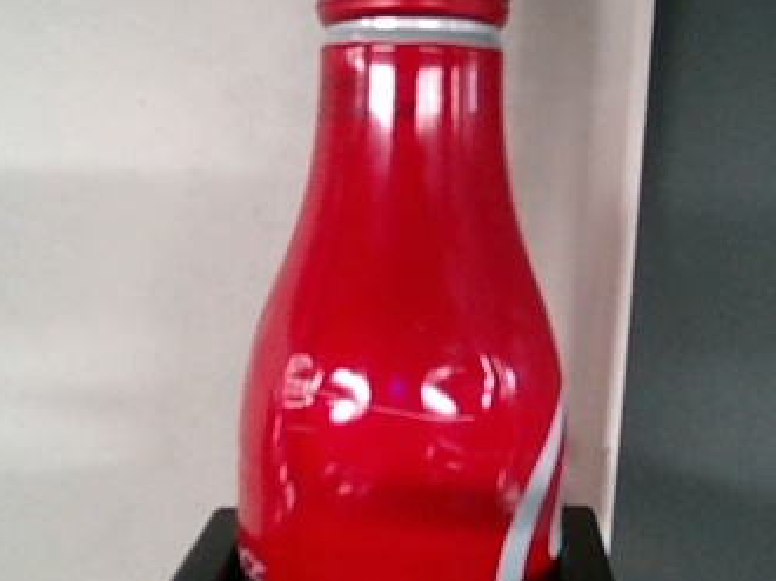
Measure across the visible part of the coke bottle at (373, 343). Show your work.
Real size ≈ 4.2 cm
Edges: (255, 343), (553, 343)
Apparent size = 553 - 255 = 298 px
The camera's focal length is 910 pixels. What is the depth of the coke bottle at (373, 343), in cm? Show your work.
Distance = focal length · real size / apparent size = 910 · 4.2 / 298 = 12.8 cm
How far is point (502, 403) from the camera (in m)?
0.121
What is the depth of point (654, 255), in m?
0.187
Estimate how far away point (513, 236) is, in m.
0.129
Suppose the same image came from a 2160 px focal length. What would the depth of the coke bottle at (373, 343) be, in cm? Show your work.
Distance = focal length · real size / apparent size = 2160 · 4.2 / 298 = 30.4 cm
